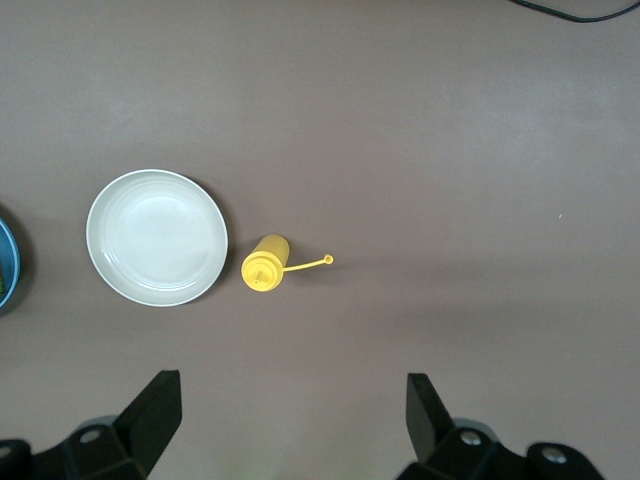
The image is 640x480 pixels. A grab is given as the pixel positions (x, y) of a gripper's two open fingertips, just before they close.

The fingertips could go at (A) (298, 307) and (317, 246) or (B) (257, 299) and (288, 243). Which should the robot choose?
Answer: B

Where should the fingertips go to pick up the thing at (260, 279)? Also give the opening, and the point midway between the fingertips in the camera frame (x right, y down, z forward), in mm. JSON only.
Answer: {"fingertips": [[258, 292], [279, 245]], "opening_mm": 63, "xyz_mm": [-63, 33, 458]}

